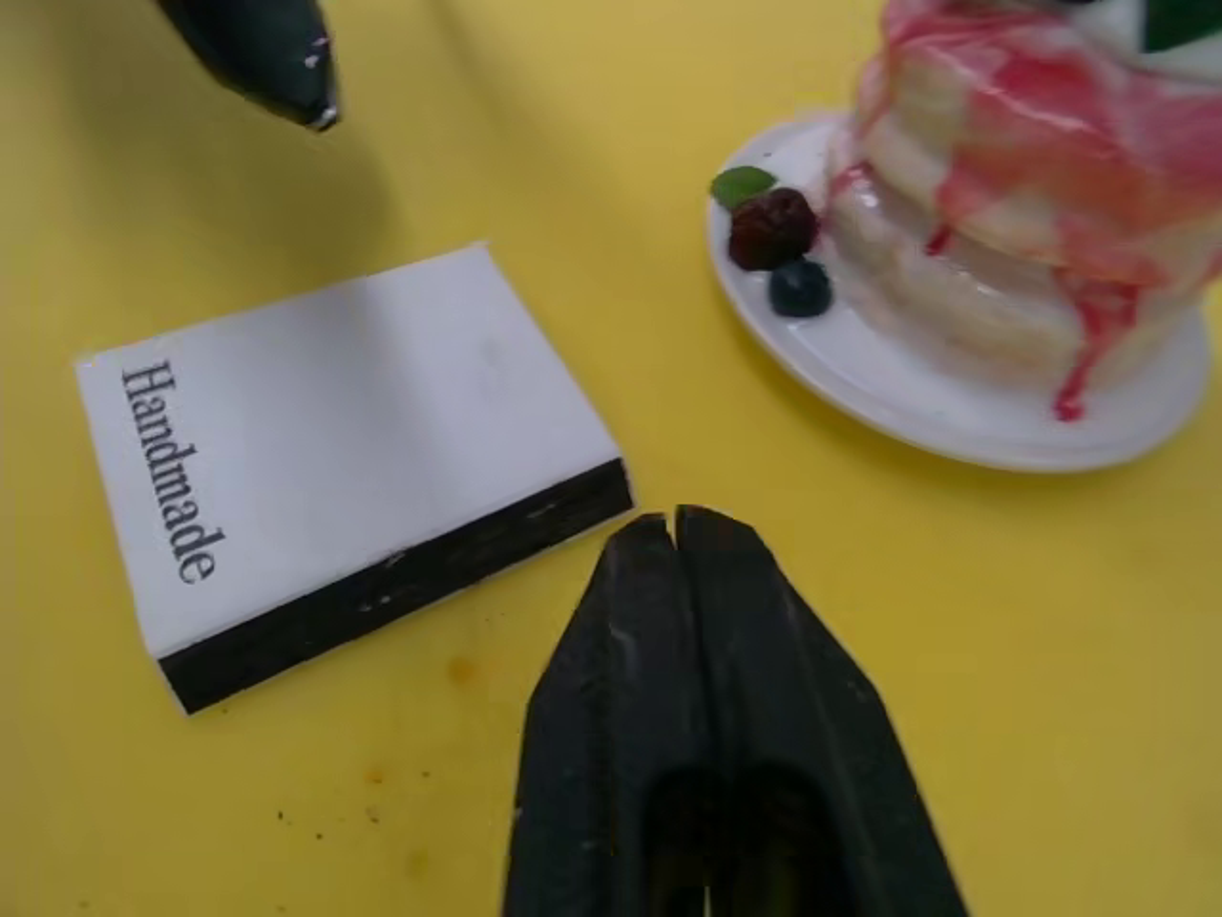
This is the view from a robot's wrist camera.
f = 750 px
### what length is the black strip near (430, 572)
3.3 inches

